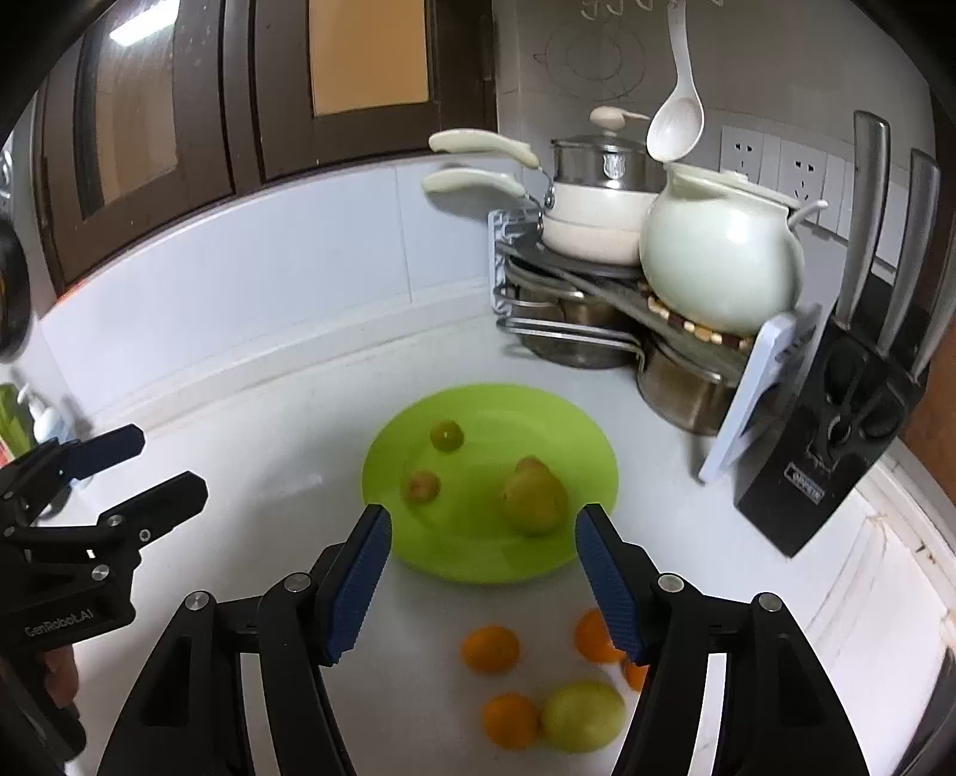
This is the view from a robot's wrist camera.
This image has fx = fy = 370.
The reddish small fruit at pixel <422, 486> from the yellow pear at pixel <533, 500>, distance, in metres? About 0.092 m, straight-line.
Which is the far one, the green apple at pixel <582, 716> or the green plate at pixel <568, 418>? Looks like the green plate.
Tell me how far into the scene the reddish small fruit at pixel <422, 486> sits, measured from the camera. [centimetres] About 28.5 cm from the camera.
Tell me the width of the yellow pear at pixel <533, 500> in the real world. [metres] 0.053 m, roughly.
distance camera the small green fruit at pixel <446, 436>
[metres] 0.331 m.
